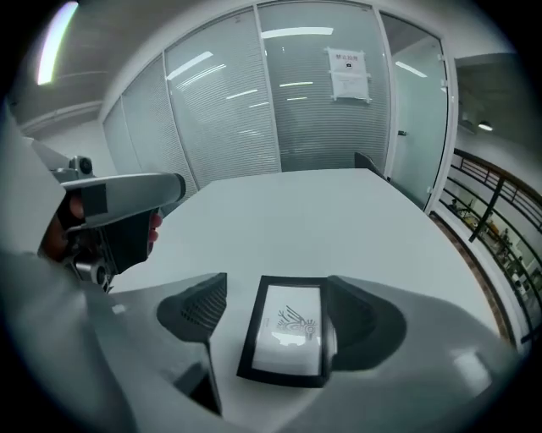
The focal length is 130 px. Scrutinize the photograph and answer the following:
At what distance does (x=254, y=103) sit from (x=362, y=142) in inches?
42.05

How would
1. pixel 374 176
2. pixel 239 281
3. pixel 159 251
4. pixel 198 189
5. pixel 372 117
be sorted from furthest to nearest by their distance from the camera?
pixel 198 189 → pixel 372 117 → pixel 374 176 → pixel 159 251 → pixel 239 281

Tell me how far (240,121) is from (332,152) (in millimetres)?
930

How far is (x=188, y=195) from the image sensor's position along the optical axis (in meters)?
1.690

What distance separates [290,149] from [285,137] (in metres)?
0.122

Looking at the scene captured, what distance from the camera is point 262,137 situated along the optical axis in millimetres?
1127

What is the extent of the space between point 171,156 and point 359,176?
79.13 inches

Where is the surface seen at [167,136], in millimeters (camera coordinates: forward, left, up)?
(1190, 1319, 965)

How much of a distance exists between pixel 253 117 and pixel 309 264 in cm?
129.9

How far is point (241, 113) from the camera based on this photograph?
101.5 centimetres

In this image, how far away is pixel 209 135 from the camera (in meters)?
1.168

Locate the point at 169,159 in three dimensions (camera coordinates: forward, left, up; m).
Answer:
(1.375, 1.382, 0.729)

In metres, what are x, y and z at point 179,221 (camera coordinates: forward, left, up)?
(0.436, 0.361, -0.029)

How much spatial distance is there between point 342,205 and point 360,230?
4.59 inches

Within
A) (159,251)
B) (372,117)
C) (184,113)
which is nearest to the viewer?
(159,251)

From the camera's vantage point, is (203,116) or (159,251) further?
(203,116)

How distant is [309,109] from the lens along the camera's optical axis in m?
0.920

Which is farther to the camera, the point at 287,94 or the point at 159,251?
the point at 287,94

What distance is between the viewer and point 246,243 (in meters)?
0.291

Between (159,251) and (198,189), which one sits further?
(198,189)

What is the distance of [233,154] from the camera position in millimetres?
1265

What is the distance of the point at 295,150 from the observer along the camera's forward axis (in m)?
1.158

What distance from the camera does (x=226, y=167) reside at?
1359 mm
